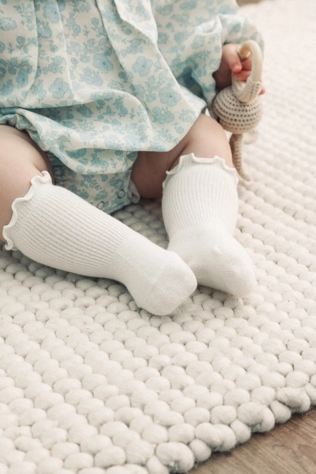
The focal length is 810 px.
Query: Could you tell me the width of the crochet rattle toy?
Result: 2.2 inches
Query: Could you tell me the width of the white knit sock @ <206, 222>?
Result: 2.7 inches
Query: How long is the crochet rattle toy in reality?
Result: 6.0 inches
Query: I need the actual distance from the crochet rattle toy @ <242, 106> to the white knit sock @ <206, 222>, not the on-screen one.
Result: 7.2 inches
